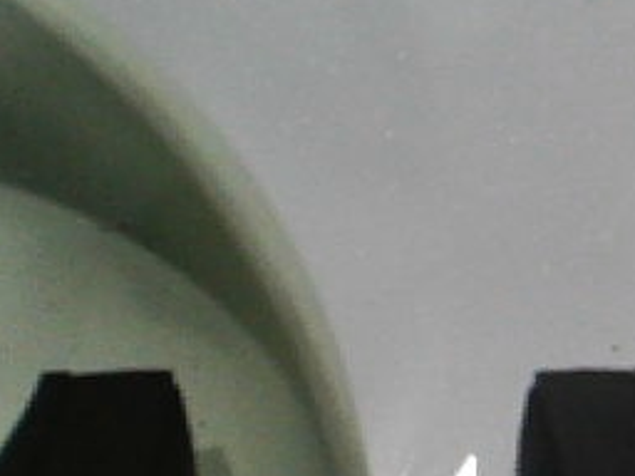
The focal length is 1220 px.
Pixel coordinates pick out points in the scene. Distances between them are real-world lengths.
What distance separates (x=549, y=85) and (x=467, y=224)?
21 millimetres

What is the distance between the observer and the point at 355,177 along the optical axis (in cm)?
16.1

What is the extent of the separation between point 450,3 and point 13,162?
0.059m

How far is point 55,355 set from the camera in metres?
0.161

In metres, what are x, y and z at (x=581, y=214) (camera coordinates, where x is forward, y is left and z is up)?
(0.157, -0.034, 0.003)

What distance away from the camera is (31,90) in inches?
5.64

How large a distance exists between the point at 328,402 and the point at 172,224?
1.26 inches

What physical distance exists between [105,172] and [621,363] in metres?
0.071

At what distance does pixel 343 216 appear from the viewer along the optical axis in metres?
0.162

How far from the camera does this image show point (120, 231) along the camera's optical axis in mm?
156

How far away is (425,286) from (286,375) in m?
0.022

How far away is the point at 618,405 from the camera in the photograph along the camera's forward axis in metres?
0.108

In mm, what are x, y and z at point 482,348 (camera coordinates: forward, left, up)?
(163, -22, -14)

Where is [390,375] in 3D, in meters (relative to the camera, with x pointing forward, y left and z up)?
(0.165, -0.010, -0.018)

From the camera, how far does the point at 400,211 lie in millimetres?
161

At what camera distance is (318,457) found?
0.519ft

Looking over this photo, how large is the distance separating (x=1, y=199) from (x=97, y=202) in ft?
0.042

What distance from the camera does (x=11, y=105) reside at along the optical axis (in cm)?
14.5
